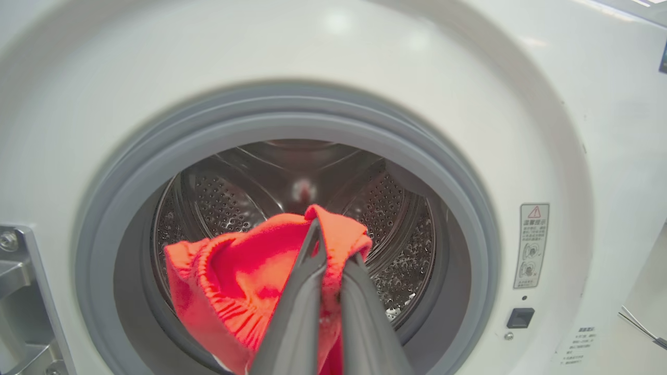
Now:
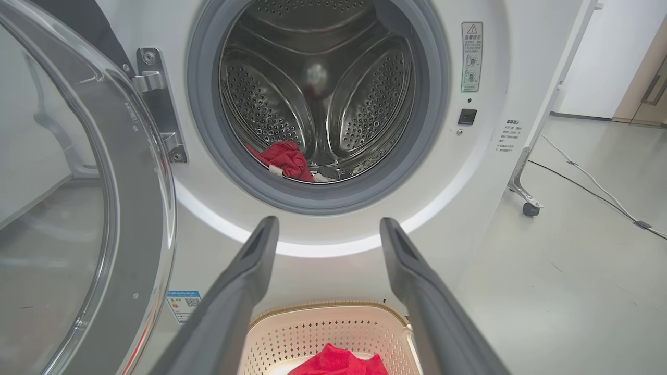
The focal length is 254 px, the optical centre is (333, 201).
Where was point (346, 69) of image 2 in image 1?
[339, 186]
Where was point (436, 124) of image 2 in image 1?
[478, 330]
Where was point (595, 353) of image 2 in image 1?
out of view
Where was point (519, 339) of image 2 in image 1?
out of view
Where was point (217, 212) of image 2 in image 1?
out of view
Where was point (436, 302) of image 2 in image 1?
on the gripper
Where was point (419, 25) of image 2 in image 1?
[462, 210]
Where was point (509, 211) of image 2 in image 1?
hidden
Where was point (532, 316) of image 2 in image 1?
out of view
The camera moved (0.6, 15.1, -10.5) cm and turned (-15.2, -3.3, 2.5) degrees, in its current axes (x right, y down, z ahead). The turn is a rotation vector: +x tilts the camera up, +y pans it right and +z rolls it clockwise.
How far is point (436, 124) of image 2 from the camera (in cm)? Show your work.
In image 1: (478, 330)
Lens distortion: small
Corrected for the turn = (478, 330) rotated by (15.2, 3.3, -2.5) degrees = (488, 250)
Shift in y = 250 − 124 = 126 px
Pixels from centre = 250 − 201 = 49 px
Depth = (focal length × move down − pixels from centre × move ahead) / shift = (254 × 15.1 − 49 × (-10.5)) / 126 = (3835.4 − (-514.5)) / 126 = 4349.9 / 126 = 34.5 cm
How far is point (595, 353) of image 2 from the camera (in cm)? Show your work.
In image 1: out of view, so can't triangulate
Depth ≈ 53.5 cm
